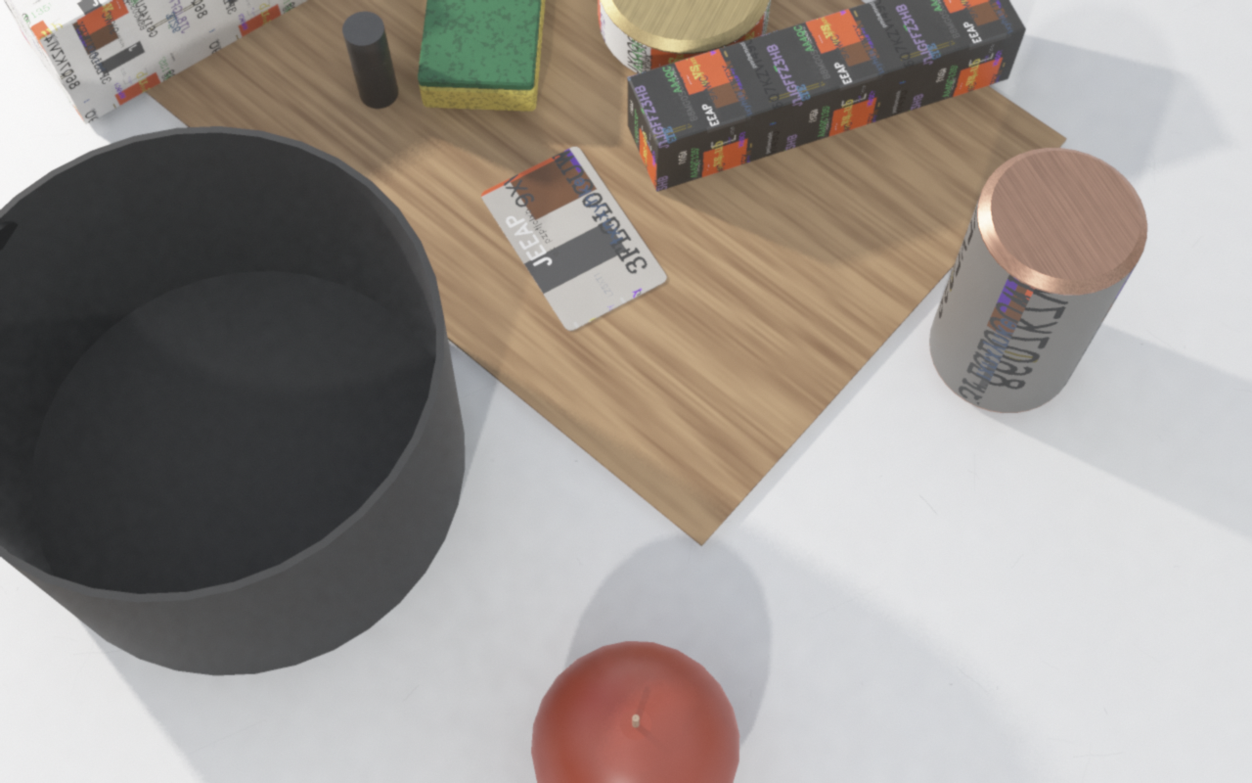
How much distance lies between the surface at <150, 518> and the can at <1035, 277>, point to point?
[A] 25.4 inches [B] 15.2 inches
B
Tell me the distance between the card at <573, 238> and the box at <815, 82>.
[A] 5.2 inches [B] 9.3 inches [C] 3.0 inches
A
I'd like to know which is nearer the camera: the cylinder at <371, 59> or the can at <1035, 277>.
[A] the cylinder [B] the can
B
